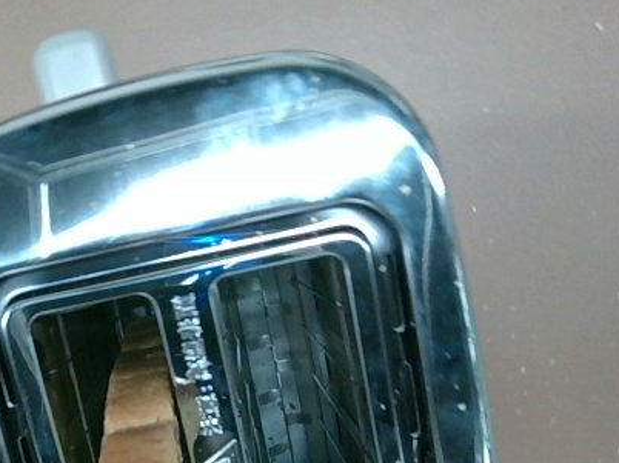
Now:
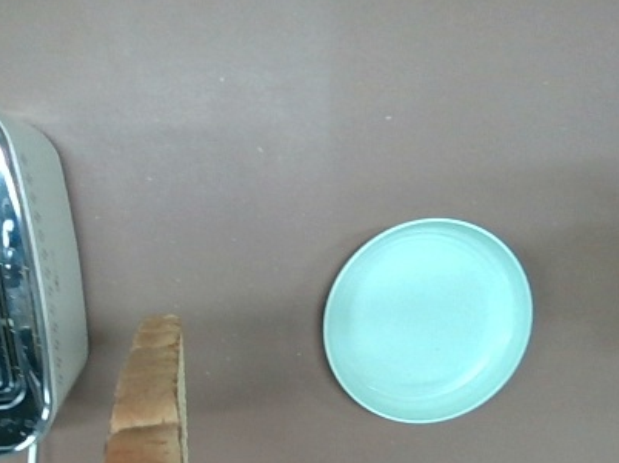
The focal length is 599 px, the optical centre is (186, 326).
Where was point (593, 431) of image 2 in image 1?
out of view
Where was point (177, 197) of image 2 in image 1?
[519, 239]
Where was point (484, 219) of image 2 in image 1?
out of view
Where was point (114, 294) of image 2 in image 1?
hidden
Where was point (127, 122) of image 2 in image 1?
[431, 122]
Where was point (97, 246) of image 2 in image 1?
hidden
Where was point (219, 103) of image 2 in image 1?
[591, 74]
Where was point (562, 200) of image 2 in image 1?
out of view
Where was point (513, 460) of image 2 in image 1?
out of view
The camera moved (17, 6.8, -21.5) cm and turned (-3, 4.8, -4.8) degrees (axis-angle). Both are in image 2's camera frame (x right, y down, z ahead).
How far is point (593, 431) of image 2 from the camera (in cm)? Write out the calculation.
Same point in image 1: out of view, so can't triangulate
Estimated depth ≈ 61.3 cm
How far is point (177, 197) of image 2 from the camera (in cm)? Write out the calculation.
Same point in image 1: (519, 239)
Lens distortion: small
Without the rotation = (519, 239) rotated by (3, -4.8, 4.8) degrees = (465, 236)
Shift in x = 465 - 177 = 288 px
Pixels from centre = 465 - 186 = 279 px
Depth = (focal length * move right - pixels from centre * move ahead) / shift = (599 * 17 - 279 * (-21.5)) / 288 = (10183 - (-5998.5)) / 288 = 16181.5 / 288 = 56.2 cm
